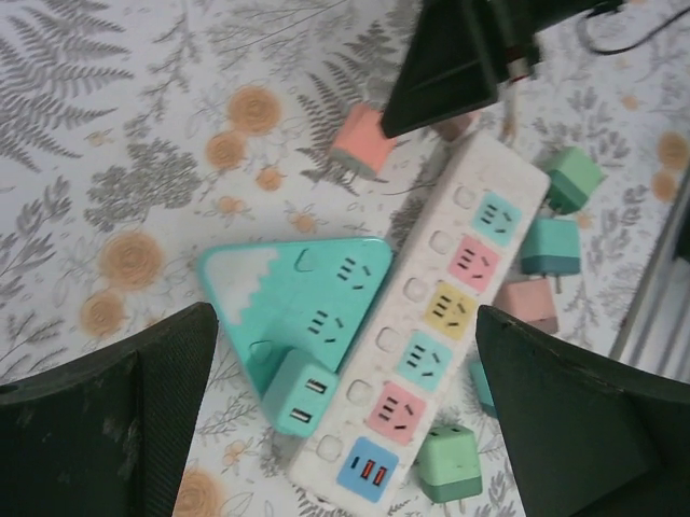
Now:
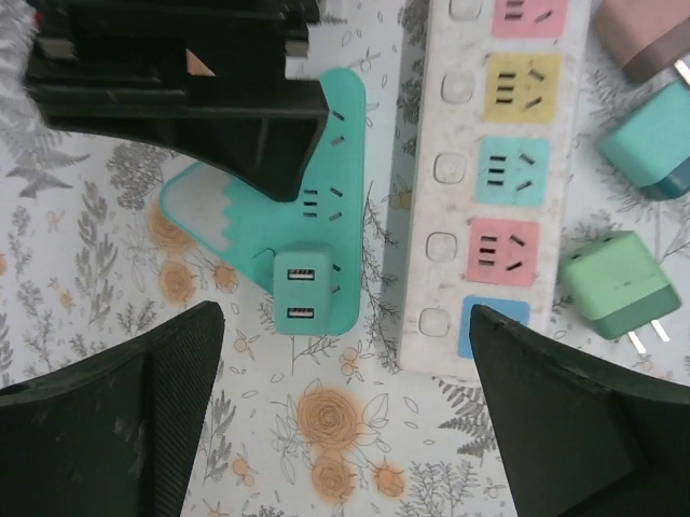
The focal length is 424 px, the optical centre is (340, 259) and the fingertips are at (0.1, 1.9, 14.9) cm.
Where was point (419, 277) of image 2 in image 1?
[335, 409]
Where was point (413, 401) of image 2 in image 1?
[271, 506]
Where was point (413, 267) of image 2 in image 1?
[334, 399]
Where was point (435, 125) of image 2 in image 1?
[392, 306]
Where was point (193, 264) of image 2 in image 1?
[131, 306]
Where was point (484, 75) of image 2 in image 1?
[433, 292]
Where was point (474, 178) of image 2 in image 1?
[401, 354]
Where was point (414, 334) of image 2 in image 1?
[311, 452]
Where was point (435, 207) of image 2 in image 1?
[367, 362]
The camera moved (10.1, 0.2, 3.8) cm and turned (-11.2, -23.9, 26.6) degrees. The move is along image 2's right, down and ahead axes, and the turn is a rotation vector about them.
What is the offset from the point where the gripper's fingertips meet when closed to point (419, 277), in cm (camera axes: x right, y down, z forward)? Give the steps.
Same point in image 1: (335, 409)
Lens distortion: small
Corrected for the turn = (335, 409) rotated by (11.2, 23.9, -26.6) degrees = (568, 277)
Parallax in x = 568 - 419 = 149 px
Pixels from centre = 568 - 340 = 228 px
Depth = (focal length × move right - pixels from centre × move ahead) / parallax = (424 × 10.1 - 228 × 3.8) / 149 = (4282.4 - 866.4) / 149 = 3416 / 149 = 22.9 cm
Right of the camera = (x - centre x) × depth / focal length = (419 - 340) × 22.9 / 424 = 4.3 cm
Down from the camera = (y - centre y) × depth / focal length = (277 - 259) × 22.9 / 424 = 1.0 cm
From the fingertips = (right, down, depth) - fingertips = (4.3, 1.0, 22.9) - (0.1, 1.9, 14.9) = (4.2, -0.9, 8.0) cm
Between the fingers? no
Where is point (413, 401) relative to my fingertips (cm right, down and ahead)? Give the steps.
Same point in image 1: (271, 506)
Lens distortion: small
Corrected for the turn = (271, 506) rotated by (11.2, 23.9, -26.6) degrees = (542, 384)
Parallax in x = 542 - 413 = 129 px
Pixels from centre = 542 - 340 = 202 px
Depth = (focal length × move right - pixels from centre × move ahead) / parallax = (424 × 10.1 - 202 × 3.8) / 129 = (4282.4 - 767.6) / 129 = 3514.8 / 129 = 27.2 cm
Right of the camera = (x - centre x) × depth / focal length = (413 - 340) × 27.2 / 424 = 4.7 cm
Down from the camera = (y - centre y) × depth / focal length = (401 - 259) × 27.2 / 424 = 9.1 cm
From the fingertips = (right, down, depth) - fingertips = (4.7, 9.1, 27.2) - (0.1, 1.9, 14.9) = (4.6, 7.2, 12.3) cm
Between the fingers? no
